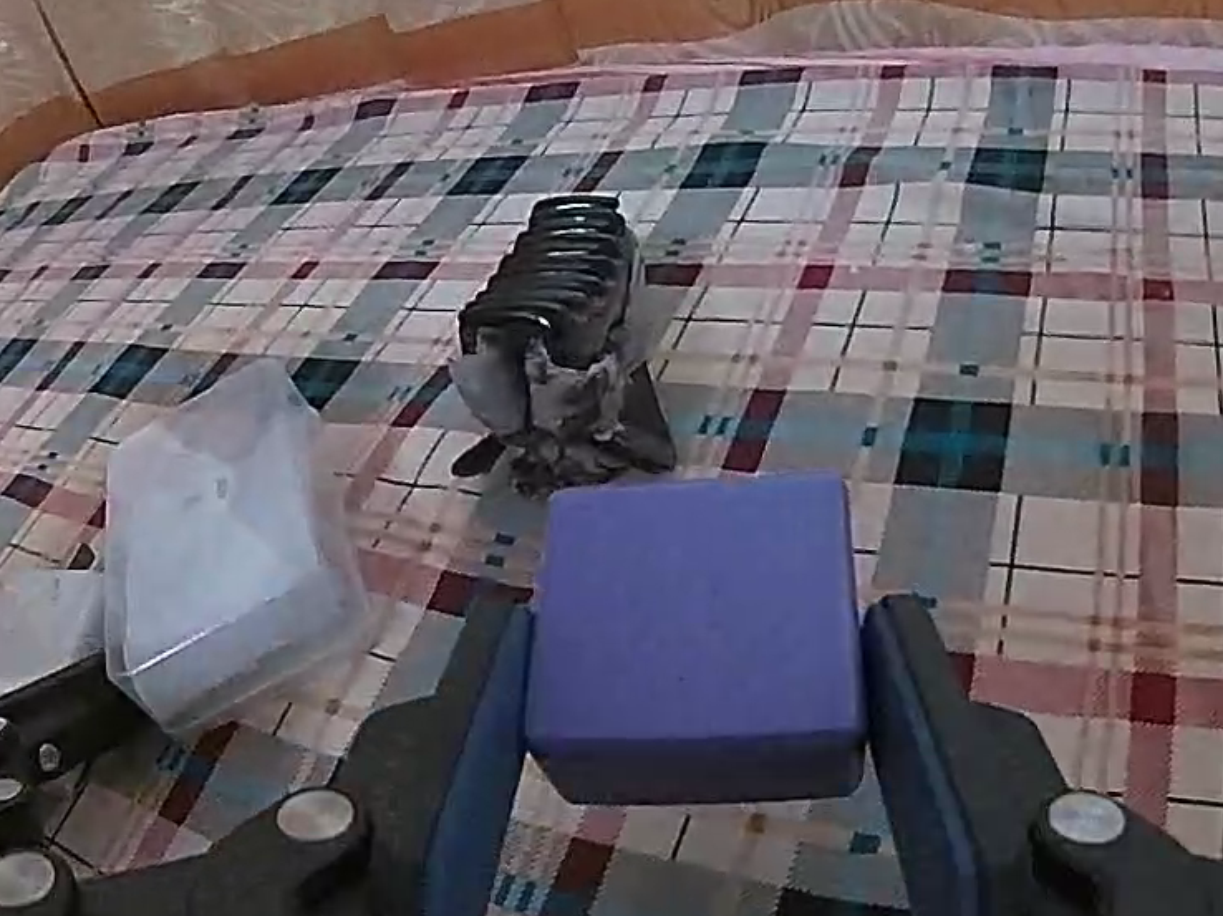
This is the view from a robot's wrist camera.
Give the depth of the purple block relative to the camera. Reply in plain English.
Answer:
Close to 11.5 cm.
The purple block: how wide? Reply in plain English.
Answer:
3.7 cm, roughly.
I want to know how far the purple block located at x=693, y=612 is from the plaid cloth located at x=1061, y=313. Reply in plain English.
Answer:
It's about 14.3 cm.
